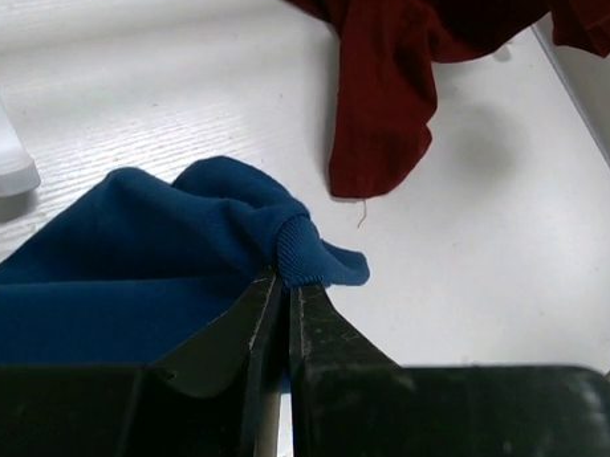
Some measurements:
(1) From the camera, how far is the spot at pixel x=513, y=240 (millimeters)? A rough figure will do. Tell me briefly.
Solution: 481 mm or so.
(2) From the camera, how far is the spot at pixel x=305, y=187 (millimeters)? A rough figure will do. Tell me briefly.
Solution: 392 mm or so.
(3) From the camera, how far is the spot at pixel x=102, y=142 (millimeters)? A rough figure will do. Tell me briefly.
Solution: 331 mm or so.
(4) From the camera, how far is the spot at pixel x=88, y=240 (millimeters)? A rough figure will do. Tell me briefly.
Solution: 209 mm or so.
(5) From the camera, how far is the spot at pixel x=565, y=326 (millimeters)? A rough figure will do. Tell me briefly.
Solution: 480 mm or so.
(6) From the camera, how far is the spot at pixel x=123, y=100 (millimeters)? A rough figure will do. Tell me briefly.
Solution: 345 mm or so.
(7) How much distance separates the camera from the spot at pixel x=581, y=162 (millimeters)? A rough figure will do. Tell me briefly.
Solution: That's 568 mm.
